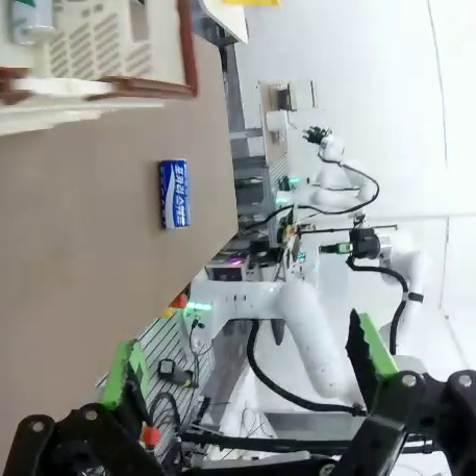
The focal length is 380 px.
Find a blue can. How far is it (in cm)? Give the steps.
Pixel: (173, 171)
Edge pixels: (174, 159), (174, 228)
Size in pixels = 228 - 159 = 69 px
Physical size: about 13.0 cm
Depth = focal length * physical size / size in pixels = 380 * 13.0 / 69 = 71.6 cm
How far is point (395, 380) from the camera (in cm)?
10.7
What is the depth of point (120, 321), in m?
0.57
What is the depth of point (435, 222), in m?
3.74
